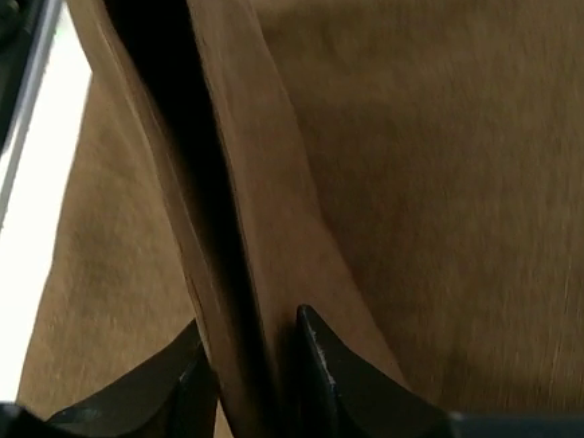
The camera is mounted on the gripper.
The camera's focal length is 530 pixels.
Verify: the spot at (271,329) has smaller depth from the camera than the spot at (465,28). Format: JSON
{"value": true}
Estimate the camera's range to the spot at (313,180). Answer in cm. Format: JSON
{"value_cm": 20.6}
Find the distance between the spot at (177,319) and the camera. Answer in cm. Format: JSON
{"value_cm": 22.6}
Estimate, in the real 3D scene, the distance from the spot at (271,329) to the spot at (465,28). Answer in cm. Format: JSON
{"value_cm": 14.3}
